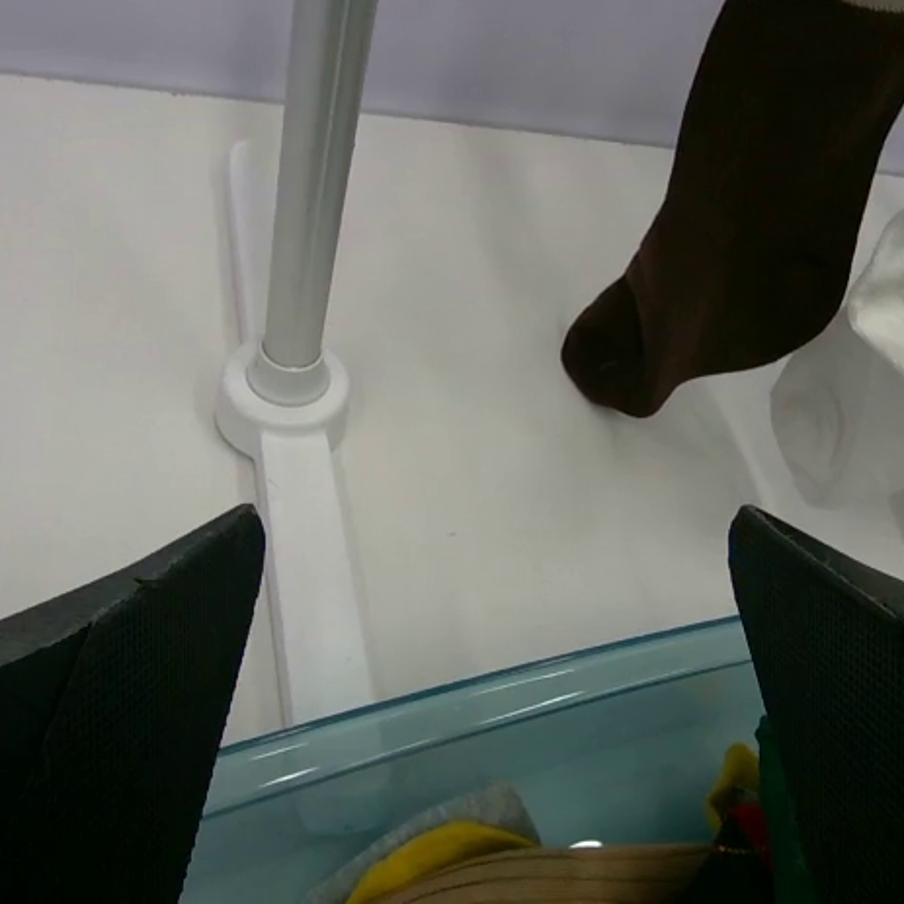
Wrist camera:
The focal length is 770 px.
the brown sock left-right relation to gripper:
Right.
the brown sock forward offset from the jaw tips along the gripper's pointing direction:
17.3 centimetres.
